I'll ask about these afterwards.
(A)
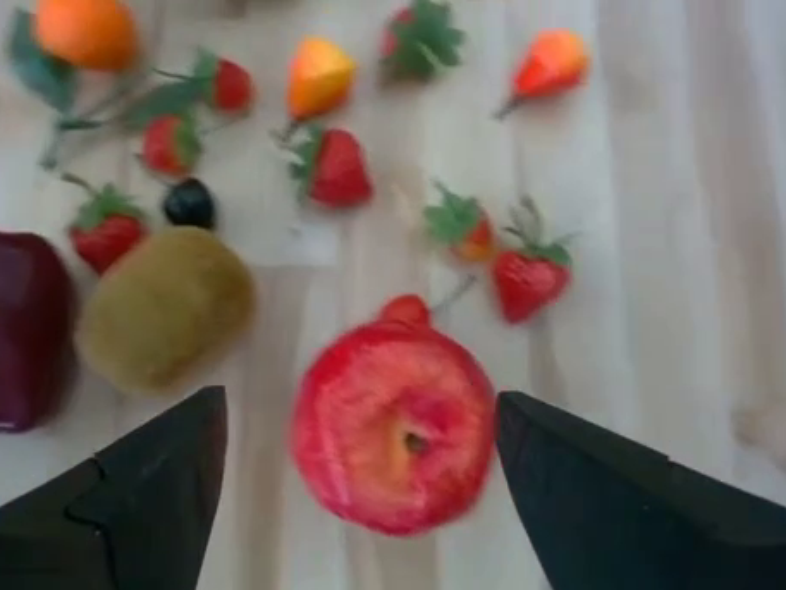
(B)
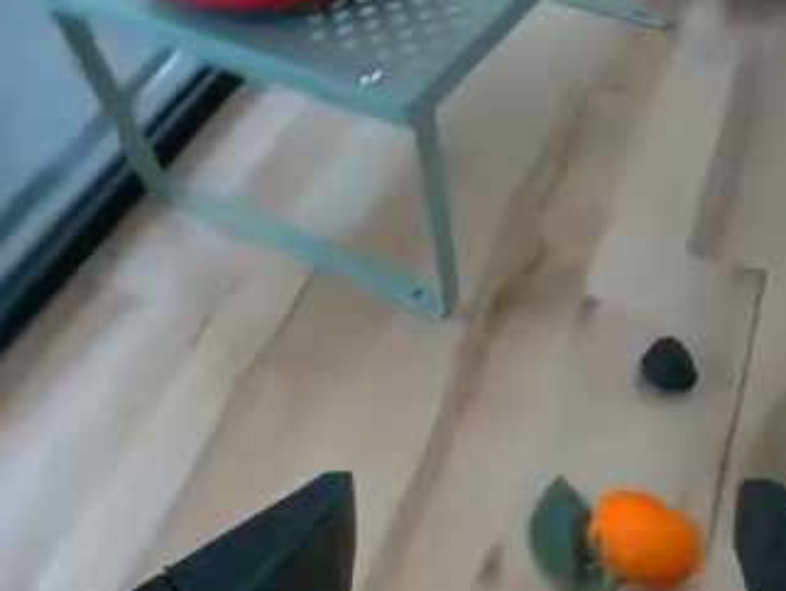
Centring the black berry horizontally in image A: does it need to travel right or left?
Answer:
right
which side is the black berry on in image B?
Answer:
right
